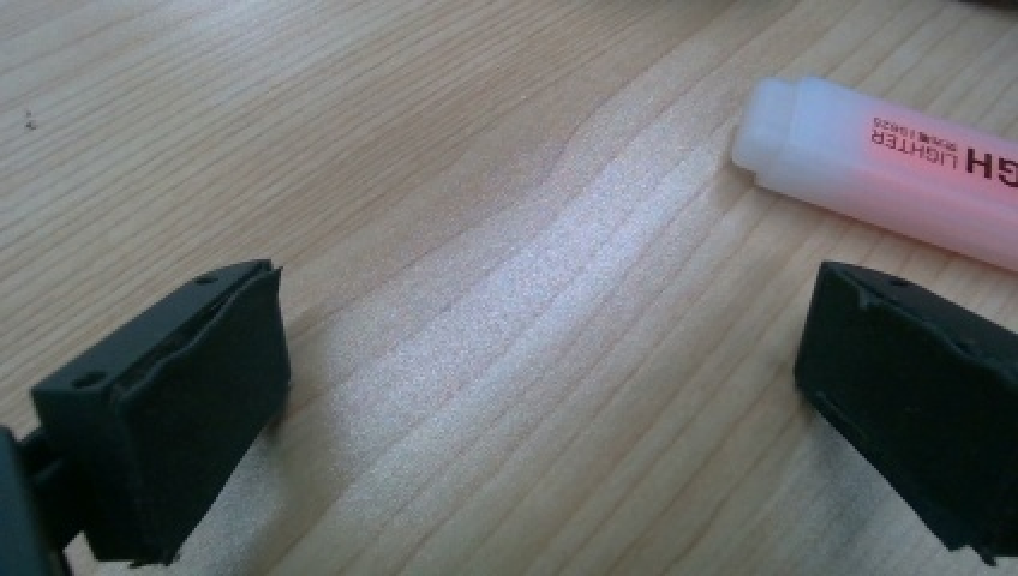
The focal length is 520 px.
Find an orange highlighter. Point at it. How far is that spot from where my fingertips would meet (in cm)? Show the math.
Where the fingertips would meet: pixel (555, 297), depth ≈ 11.2 cm
Orange highlighter: pixel (901, 169), depth ≈ 9.8 cm
Ahead = object depth - fingertip depth = 9.8 - 11.2 = -1.4 cm
Right of the fingertips ≈ 6.5 cm
Down from the fingertips ≈ -2.5 cm
Total distance = √(ahead² + right² + down²) = √((-1.4)² + 6.5² + (-2.5)²) = 7.1 cm
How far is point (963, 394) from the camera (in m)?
0.059
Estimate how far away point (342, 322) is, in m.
0.099
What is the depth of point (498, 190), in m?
0.111
